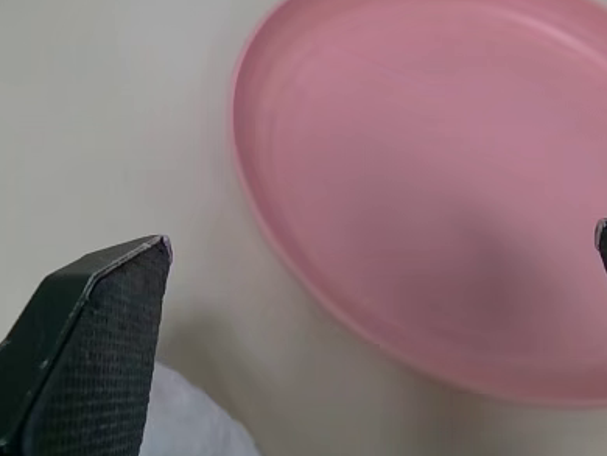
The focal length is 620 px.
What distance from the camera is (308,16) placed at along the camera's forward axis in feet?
0.790

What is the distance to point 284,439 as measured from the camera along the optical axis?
166 millimetres

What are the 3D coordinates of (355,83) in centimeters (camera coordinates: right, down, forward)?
(2.0, -5.6, 23.6)

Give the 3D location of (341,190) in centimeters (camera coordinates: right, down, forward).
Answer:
(1.3, -1.3, 20.7)

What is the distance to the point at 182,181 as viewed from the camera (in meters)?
0.206

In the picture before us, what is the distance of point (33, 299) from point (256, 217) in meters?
0.113

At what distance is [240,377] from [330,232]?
0.177ft

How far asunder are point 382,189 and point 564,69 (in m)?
0.114

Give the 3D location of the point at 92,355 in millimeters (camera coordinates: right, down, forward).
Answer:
(-24, 15, 72)

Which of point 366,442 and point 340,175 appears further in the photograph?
point 340,175

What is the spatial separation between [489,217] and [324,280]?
67 mm

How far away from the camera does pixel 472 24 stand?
26.3 cm

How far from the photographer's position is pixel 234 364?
0.573 ft

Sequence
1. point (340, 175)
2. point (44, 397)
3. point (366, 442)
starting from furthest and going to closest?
point (340, 175)
point (366, 442)
point (44, 397)

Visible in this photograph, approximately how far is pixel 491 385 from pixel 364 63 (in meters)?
0.135

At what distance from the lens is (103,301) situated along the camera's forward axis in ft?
0.249

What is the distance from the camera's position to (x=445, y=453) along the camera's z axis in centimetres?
16.9

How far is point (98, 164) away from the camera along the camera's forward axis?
0.205 meters

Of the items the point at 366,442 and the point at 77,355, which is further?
the point at 366,442

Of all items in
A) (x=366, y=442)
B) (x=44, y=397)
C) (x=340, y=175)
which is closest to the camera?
(x=44, y=397)

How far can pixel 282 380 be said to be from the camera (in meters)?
0.174

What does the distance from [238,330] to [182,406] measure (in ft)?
0.162

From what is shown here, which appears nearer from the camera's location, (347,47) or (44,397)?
(44,397)
